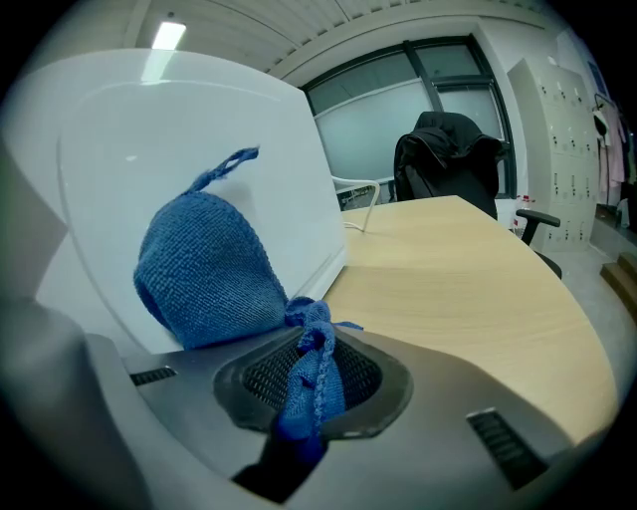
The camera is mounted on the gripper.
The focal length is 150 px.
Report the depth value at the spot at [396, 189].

61.0 cm

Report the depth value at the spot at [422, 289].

14.4 cm

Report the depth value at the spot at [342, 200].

245.6 cm

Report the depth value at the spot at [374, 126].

161.8 cm

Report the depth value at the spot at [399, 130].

150.5 cm

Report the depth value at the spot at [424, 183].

51.6 cm

